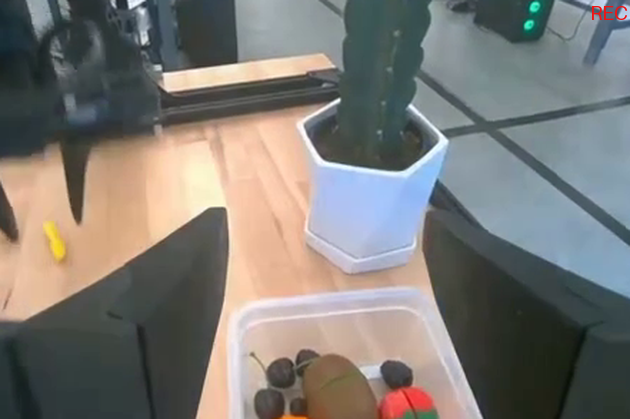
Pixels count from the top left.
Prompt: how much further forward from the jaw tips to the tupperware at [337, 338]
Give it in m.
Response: 0.226m

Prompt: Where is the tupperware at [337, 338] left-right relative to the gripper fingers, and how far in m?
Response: right: 0.038m

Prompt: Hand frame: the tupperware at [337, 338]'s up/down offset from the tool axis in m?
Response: down: 0.225m

